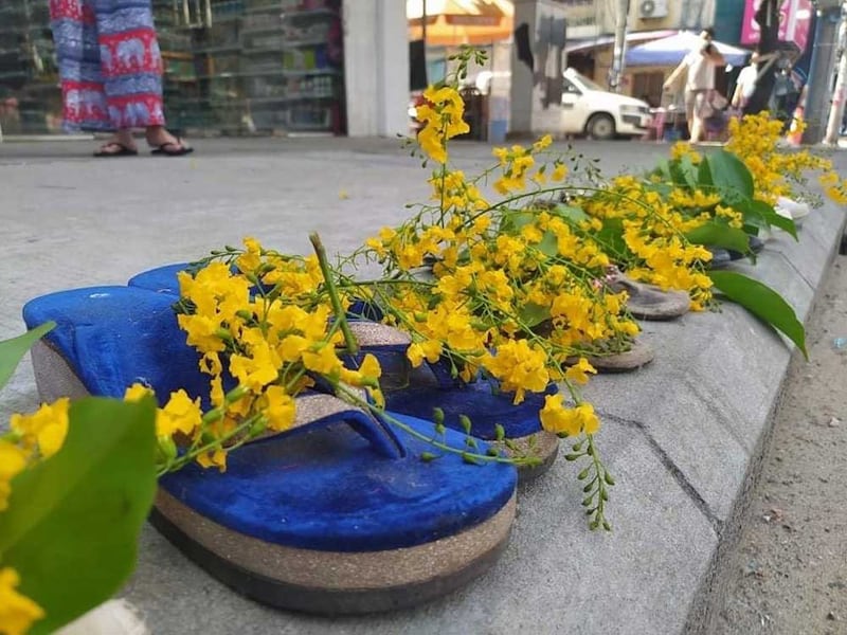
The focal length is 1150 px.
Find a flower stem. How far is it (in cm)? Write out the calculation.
Pixel: (334, 293)
Edges: (312, 232), (354, 354)
Size in pixels = √((354 − 312)² + (354 − 232)²) = 129 px
Real size ≈ 4.7 cm
Distance = focal length × real size ÷ size in pixels = 1150 × 4.7 ÷ 129 = 41.9 cm
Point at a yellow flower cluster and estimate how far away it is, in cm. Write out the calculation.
Pixel: (502, 282)
Edges: (407, 222), (620, 349)
Size in pixels = √((620 − 407)² + (349 − 222)²) = 248 px
Real size ≈ 11.7 cm
Distance = focal length × real size ÷ size in pixels = 1150 × 11.7 ÷ 248 = 54.3 cm
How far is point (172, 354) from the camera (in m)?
0.447
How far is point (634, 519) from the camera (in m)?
0.459
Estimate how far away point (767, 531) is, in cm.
60.2
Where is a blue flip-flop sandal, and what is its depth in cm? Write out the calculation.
Pixel: (290, 482)
Edges: (28, 325), (476, 575)
Size in pixels = √((476 − 28)² + (575 − 325)²) = 513 px
Real size ≈ 17.4 cm
Distance = focal length × real size ÷ size in pixels = 1150 × 17.4 ÷ 513 = 39.0 cm
